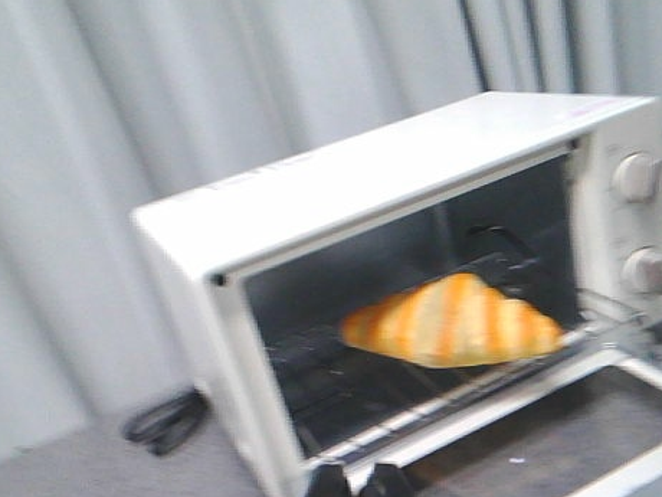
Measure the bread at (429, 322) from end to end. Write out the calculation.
Physical span ~ 14.8 cm
Opposite edges: (341, 331), (539, 311)
Span in the image = sqrt((539 - 341)**2 + (331 - 311)**2) = 199 px
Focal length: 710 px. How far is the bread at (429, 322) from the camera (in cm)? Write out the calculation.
Distance = focal length * physical span / span in the image = 710 * 14.8 / 199 = 52.8 cm
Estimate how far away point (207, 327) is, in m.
0.41
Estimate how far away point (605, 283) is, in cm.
53.5
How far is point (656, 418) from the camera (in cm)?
49.8
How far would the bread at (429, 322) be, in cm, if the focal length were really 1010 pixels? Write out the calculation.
Distance = focal length * physical span / span in the image = 1010 * 14.8 / 199 = 75.1 cm
